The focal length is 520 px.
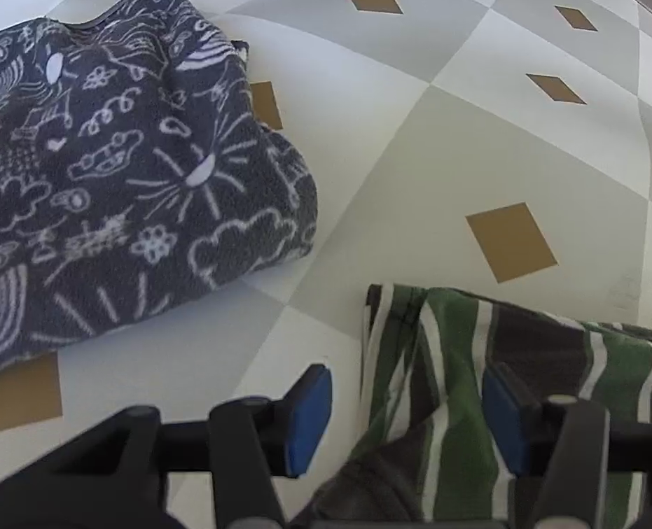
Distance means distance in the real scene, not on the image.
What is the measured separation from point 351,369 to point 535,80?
29.9cm

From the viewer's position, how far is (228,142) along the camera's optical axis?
0.21m

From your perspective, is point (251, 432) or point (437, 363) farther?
point (437, 363)

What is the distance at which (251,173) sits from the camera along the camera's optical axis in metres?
0.21

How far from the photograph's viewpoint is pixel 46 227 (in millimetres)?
198

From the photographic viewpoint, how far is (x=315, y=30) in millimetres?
352

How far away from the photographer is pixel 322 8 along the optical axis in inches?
14.83

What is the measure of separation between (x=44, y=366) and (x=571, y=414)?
20.1cm

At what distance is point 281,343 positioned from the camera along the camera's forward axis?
223mm

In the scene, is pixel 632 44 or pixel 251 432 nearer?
pixel 251 432

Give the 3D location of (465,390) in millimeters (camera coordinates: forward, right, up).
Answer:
(181, 50, -46)

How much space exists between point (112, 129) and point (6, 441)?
0.14 m

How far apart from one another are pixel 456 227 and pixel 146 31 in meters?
0.21

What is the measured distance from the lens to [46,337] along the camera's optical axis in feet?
0.58

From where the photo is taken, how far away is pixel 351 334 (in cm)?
23.1

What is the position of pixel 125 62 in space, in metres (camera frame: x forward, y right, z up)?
(0.241, -0.106, 0.102)

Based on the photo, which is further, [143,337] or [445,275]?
[445,275]

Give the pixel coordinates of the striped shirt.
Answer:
[571,390]
